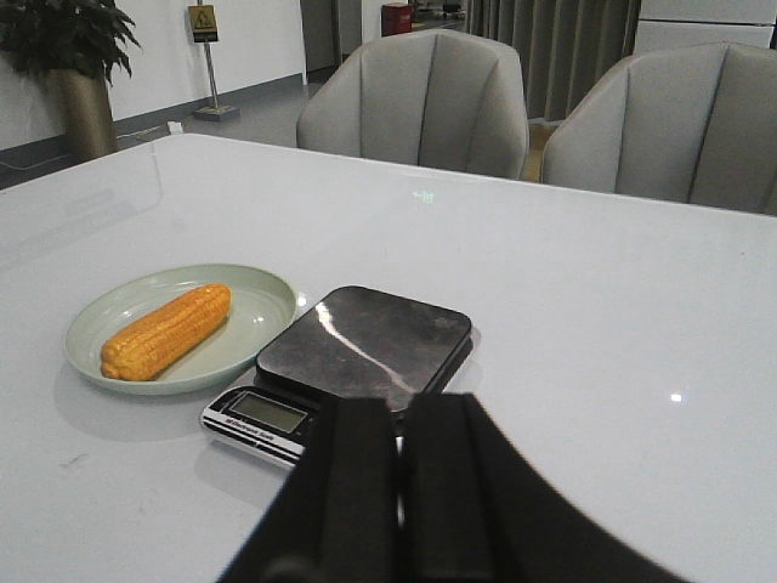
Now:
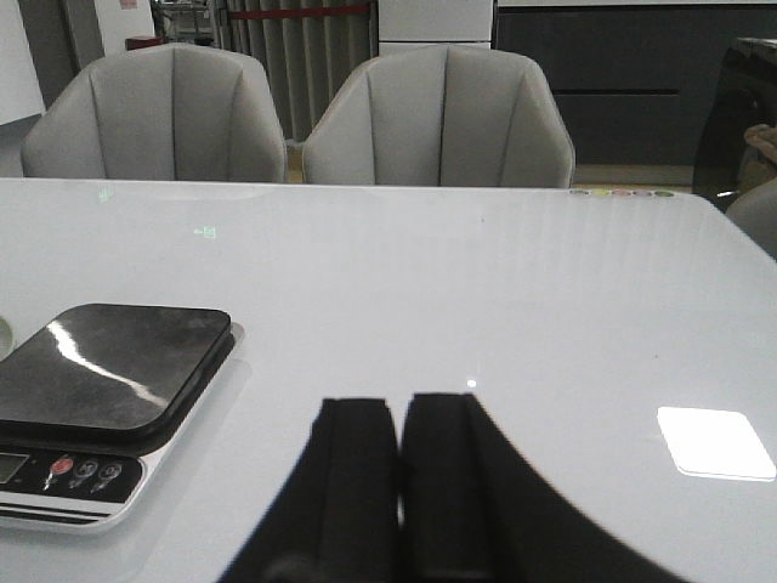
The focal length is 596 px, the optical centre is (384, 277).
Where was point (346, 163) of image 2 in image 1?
[588, 162]
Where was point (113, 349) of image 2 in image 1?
[374, 333]
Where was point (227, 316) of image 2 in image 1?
[469, 320]
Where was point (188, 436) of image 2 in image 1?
hidden
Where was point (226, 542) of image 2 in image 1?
hidden
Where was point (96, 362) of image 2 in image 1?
[360, 344]
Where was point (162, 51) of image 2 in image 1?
[425, 36]
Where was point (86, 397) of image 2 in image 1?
[353, 374]
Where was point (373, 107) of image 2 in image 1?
[628, 106]
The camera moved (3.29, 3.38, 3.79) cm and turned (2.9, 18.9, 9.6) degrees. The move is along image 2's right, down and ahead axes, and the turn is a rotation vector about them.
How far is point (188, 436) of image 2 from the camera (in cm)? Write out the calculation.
Same point in image 1: hidden, so can't triangulate
Depth ≈ 39.0 cm
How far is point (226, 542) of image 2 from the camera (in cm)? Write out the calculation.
Same point in image 1: hidden, so can't triangulate
Depth ≈ 31.7 cm
